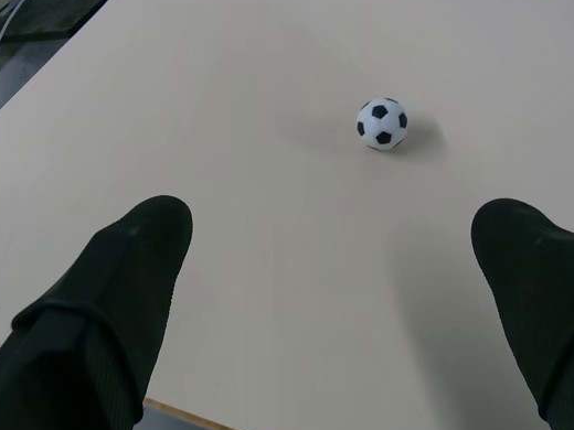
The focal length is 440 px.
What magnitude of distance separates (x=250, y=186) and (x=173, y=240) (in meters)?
0.106

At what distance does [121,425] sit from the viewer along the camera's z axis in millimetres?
71

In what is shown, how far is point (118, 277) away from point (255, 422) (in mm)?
93

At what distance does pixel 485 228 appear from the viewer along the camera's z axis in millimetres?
98

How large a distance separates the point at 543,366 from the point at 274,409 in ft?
0.302

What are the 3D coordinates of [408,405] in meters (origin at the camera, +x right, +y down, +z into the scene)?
(0.037, 0.059, 0.135)

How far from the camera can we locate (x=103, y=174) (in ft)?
0.740

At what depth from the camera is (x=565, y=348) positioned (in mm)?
67

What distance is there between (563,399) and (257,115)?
0.610 feet

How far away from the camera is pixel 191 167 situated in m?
0.214

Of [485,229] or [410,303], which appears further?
[410,303]

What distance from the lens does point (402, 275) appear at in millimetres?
158

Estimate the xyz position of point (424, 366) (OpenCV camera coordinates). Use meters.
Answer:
(0.044, 0.049, 0.140)

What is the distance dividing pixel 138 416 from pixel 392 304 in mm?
99

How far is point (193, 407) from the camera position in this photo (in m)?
0.147

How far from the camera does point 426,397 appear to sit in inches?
5.31

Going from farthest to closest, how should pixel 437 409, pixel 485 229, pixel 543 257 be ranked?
pixel 437 409
pixel 485 229
pixel 543 257

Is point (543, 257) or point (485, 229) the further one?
point (485, 229)

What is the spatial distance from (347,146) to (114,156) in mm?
123

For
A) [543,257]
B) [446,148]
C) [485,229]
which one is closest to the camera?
[543,257]

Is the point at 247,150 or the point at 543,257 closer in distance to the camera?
the point at 543,257

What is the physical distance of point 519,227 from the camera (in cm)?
8.6

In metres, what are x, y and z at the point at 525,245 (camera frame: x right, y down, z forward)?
(0.045, 0.006, 0.082)
